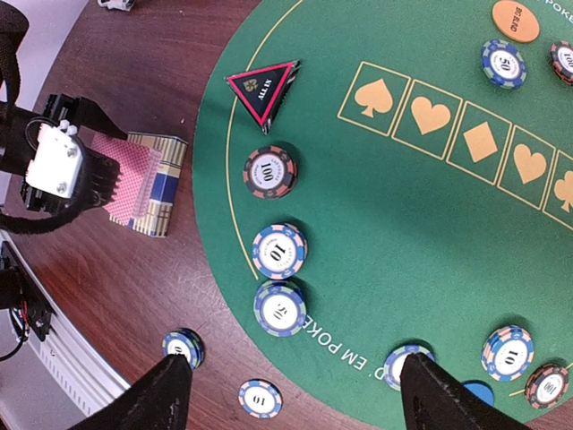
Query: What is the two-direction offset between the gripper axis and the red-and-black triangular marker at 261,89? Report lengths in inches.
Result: 1.0 left and 3.4 up
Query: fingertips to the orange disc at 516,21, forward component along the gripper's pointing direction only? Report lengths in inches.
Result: 6.9
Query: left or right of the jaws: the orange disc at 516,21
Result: right
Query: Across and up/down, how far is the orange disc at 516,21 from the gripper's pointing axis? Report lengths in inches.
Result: 8.0 right and 6.8 up
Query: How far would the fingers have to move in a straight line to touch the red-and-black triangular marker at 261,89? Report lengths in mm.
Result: 214
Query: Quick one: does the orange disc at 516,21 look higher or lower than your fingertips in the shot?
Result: higher
